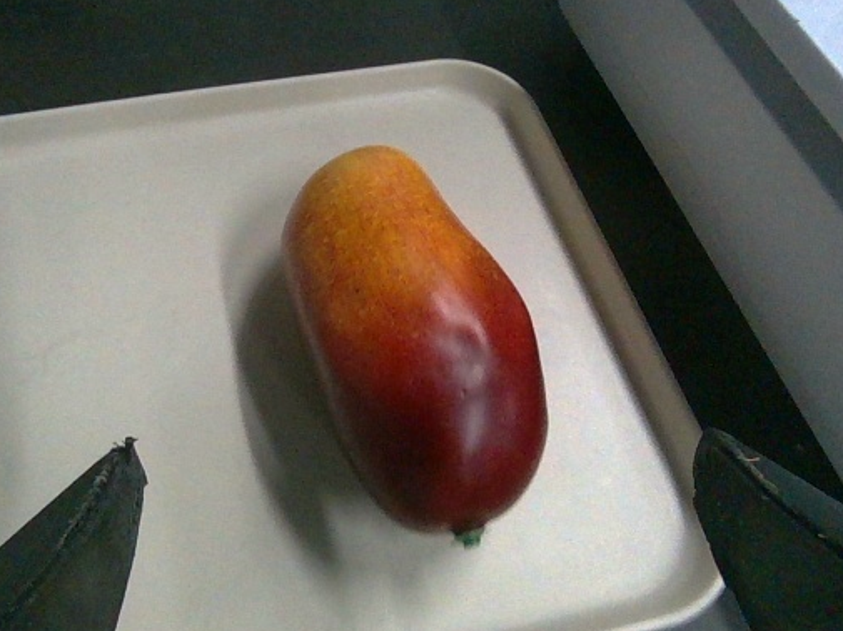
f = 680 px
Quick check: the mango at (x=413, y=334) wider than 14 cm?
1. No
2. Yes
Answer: 1. No
